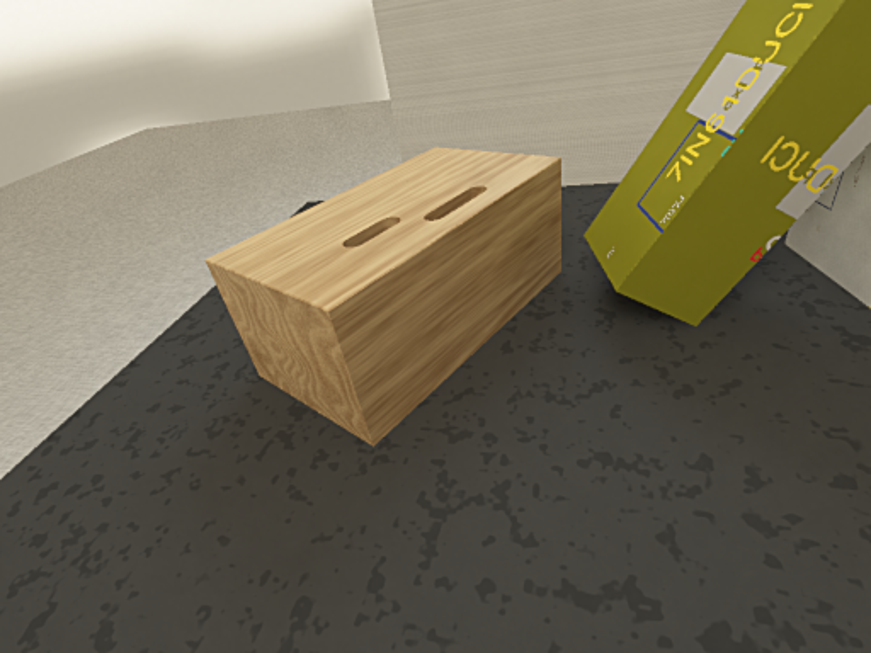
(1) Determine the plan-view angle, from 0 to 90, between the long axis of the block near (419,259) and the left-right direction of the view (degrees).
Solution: About 50°
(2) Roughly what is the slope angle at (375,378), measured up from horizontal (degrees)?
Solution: About 90°
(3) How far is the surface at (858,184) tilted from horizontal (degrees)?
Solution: About 90°
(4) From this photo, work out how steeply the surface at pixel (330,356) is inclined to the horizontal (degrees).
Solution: About 90°
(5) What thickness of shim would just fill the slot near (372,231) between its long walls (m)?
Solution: About 0.01 m
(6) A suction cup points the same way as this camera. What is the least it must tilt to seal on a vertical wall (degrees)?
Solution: About 35°
